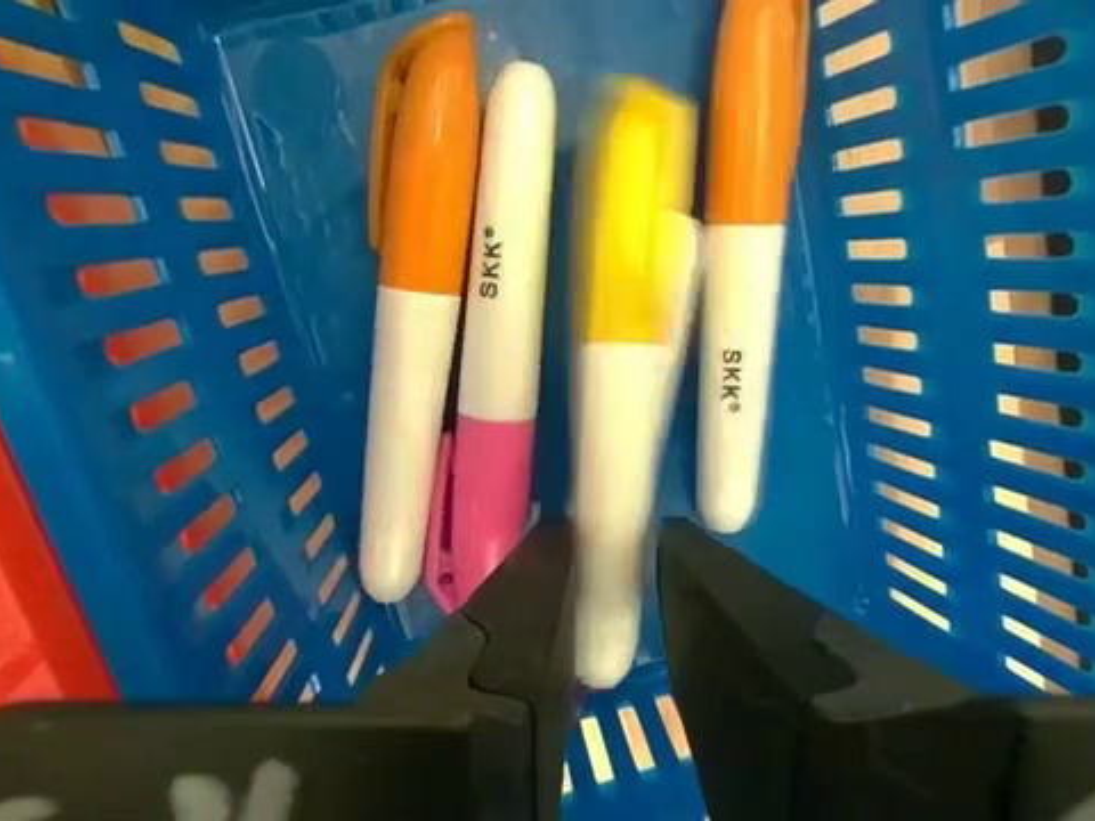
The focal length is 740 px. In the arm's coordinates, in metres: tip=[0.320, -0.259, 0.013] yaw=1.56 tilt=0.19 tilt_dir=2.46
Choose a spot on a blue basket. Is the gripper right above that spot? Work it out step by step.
Blue basket: pixel (952, 343)
Where the gripper would land: (614, 540)
Gap right in the picture ~ 0.047 m
Gap up in the picture ~ 0.030 m
Picture right, in the arm's axes = (cos(yaw), sin(yaw)) = (cos(1.56), sin(1.56)) = (0.011, 1.000)
Picture up, in the arm's axes = (-sin(yaw), cos(yaw)) = (-1.000, 0.011)
Move = gap right * picture right + gap up * picture up = 0.047 * (0.011, 1.000) + 0.030 * (-1.000, 0.011) = (-0.029, 0.047) m
Target = tip + move = (0.320, -0.259) + (-0.029, 0.047) = (0.291, -0.212) m
Length of the move = sqrt((-0.029)**2 + 0.047**2) = 0.055 m
Lined up (within 0.02 m)? 0.055 >= 0.02, so no
